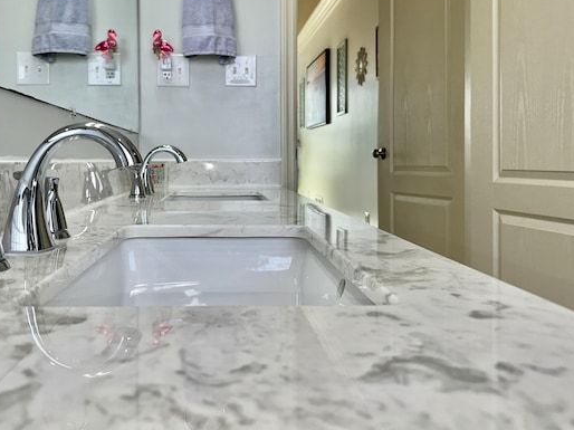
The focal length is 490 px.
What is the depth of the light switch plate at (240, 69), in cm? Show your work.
Opposite edges: (225, 71), (256, 71)
True size ~ 11.7 cm
Size in the image = 256 - 225 = 31 px
Distance from the camera = focal length * true size / size in the image = 490 * 11.7 / 31 = 184.9 cm
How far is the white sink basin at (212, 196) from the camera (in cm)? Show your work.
Opposite edges: (168, 196), (266, 196)
True size ~ 30.7 cm
Size in the image = 266 - 168 = 98 px
Distance from the camera = focal length * true size / size in the image = 490 * 30.7 / 98 = 153.5 cm
